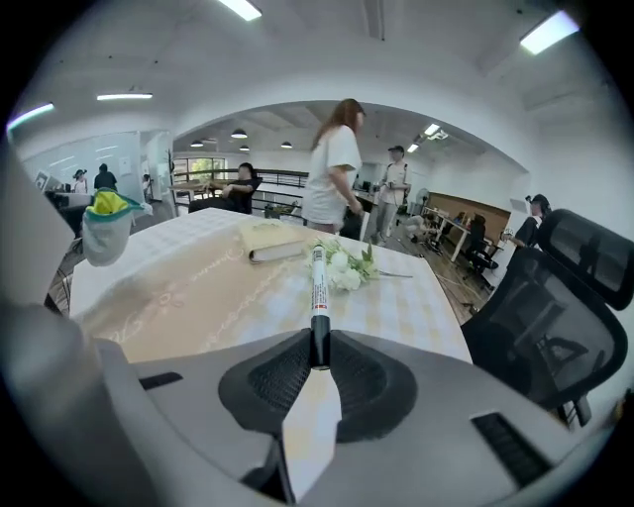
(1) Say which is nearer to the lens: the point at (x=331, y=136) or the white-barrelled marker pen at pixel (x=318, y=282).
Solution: The white-barrelled marker pen at pixel (x=318, y=282).
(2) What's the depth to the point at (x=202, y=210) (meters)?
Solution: Around 0.710 m.
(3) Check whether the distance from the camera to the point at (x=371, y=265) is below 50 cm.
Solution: Yes.
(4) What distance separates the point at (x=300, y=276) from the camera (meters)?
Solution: Around 0.340 m.
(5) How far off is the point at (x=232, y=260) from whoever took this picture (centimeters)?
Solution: Around 35.4 cm.
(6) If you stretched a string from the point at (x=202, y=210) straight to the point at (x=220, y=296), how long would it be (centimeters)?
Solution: Around 74.9 cm.
